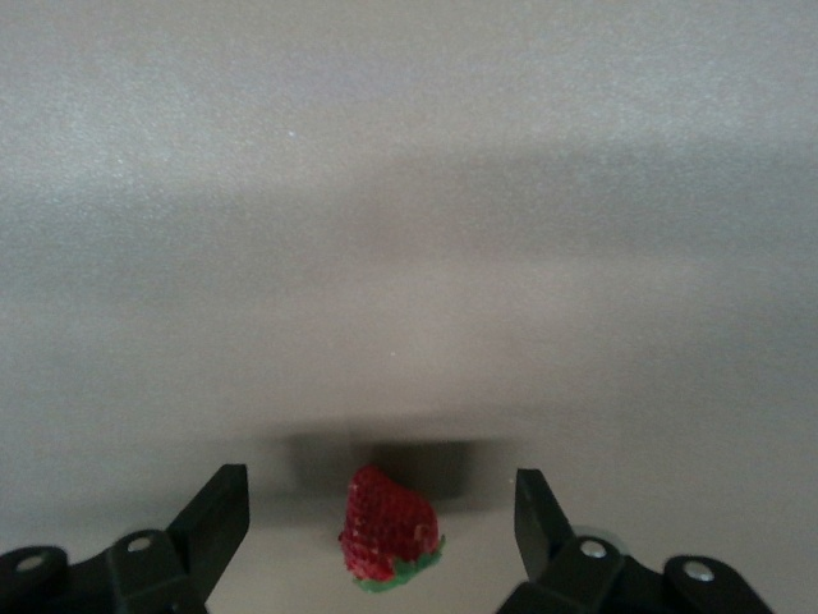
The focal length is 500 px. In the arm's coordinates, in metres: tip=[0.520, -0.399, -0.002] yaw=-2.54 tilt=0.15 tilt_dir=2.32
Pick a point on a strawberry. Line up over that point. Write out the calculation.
Strawberry: at (390, 543)
Going straight down, the gripper lands at: (381, 499)
Error right in the image ≈ 0.003 m
Error up in the image ≈ -0.001 m
Image right, in the arm's axes = (cos(yaw), sin(yaw)) = (cos(-2.54), sin(-2.54)) = (-0.824, -0.566)
Image up, in the arm's axes = (-sin(yaw), cos(yaw)) = (0.566, -0.824)
Move = error right × image right + error up × image up = 0.003 × (-0.824, -0.566) + (-0.001) × (0.566, -0.824) = (-0.003, -0.001) m
Target = tip + move = (0.520, -0.399) + (-0.003, -0.001) = (0.517, -0.400) m
Length of the move = √((-0.003)² + (-0.001)²) = 0.003 m
Lined up to begin with (within 0.02 m)? 0.003 < 0.02, so yes
